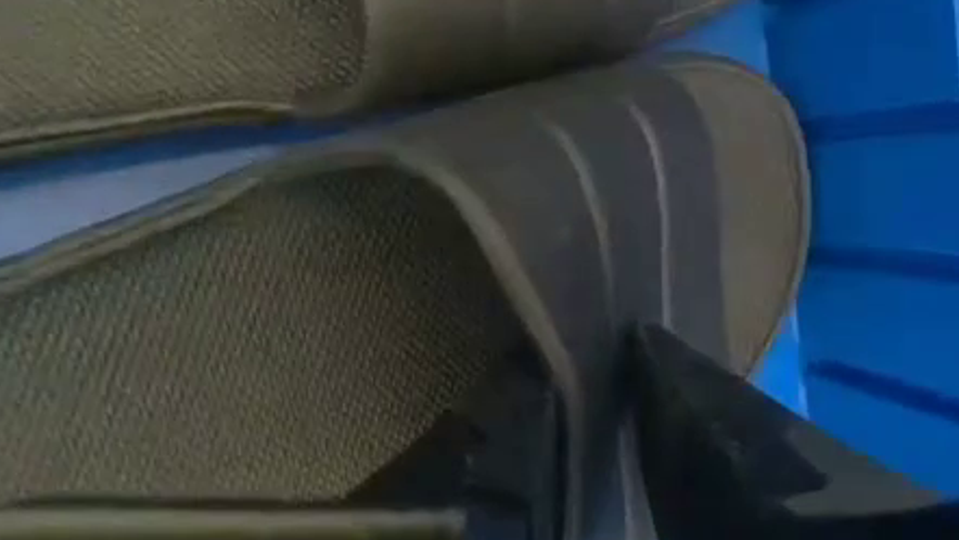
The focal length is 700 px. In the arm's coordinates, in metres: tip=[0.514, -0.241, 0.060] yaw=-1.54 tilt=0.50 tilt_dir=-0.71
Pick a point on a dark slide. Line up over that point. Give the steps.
Dark slide: at (213, 352)
Going straight down, the gripper lands at: (584, 371)
Offset right in the picture ≈ -0.055 m
Offset up in the picture ≈ 0.002 m
Picture right, in the arm's axes = (cos(yaw), sin(yaw)) = (cos(-1.54), sin(-1.54)) = (0.031, -1.000)
Picture up, in the arm's axes = (-sin(yaw), cos(yaw)) = (1.000, 0.031)
Move = offset right · picture right + offset up · picture up = -0.055 · (0.031, -1.000) + 0.002 · (1.000, 0.031) = (0.000, 0.055) m
Goal = tip + move = (0.514, -0.241) + (0.000, 0.055) = (0.514, -0.186) m
Length of the move = √(0.000² + 0.055²) = 0.055 m
Lined up before the move (within 0.02 m)? 0.055 ≥ 0.02, so no
